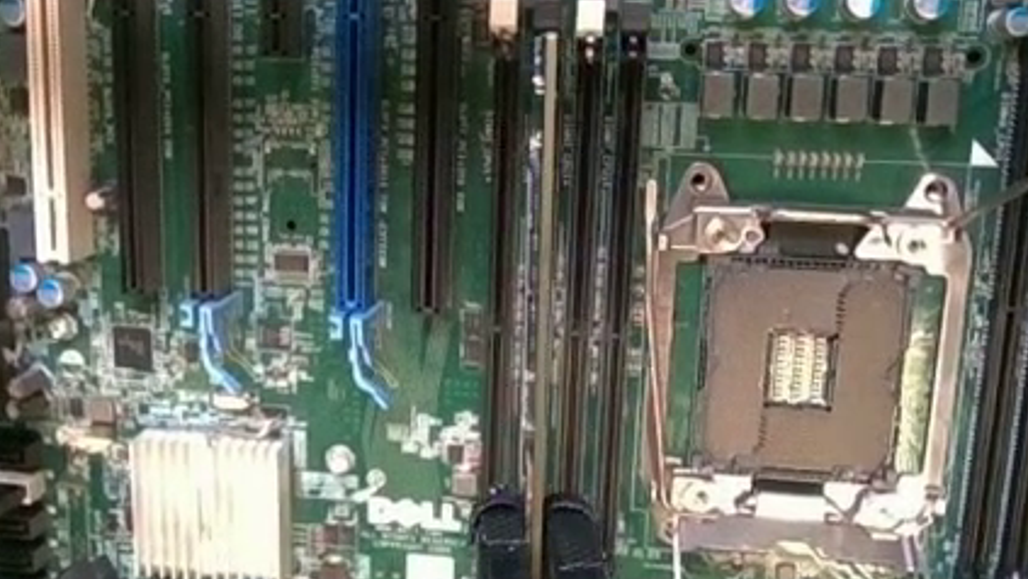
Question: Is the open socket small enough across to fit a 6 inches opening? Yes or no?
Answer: yes

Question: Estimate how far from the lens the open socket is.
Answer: approximately 9.6 inches

